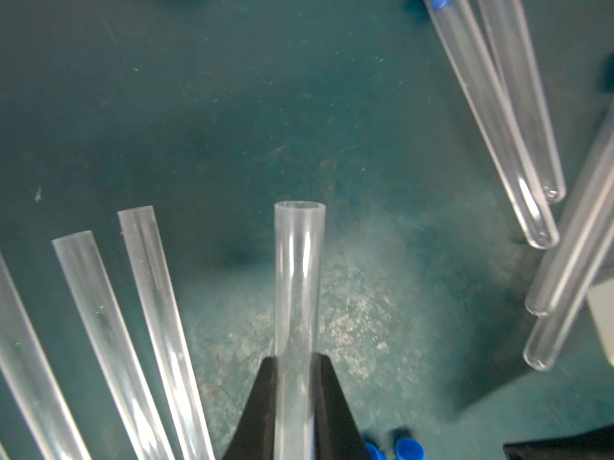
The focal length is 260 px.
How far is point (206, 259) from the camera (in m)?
0.14
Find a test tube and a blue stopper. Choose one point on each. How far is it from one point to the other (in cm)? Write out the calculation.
Test tube: pixel (452, 18), depth: about 13.9 cm
Blue stopper: pixel (411, 454), depth: about 15.3 cm
Gap in the image plane: about 22.8 cm
Depth gap = 15.3 - 13.9 = 1.4 cm
Straight-line distance = sqrt(gap in the image plane^2 + depth gap^2) = sqrt(22.8^2 + 1.4^2) = 22.8 cm
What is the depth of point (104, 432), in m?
0.14
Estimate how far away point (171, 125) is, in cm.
13.0
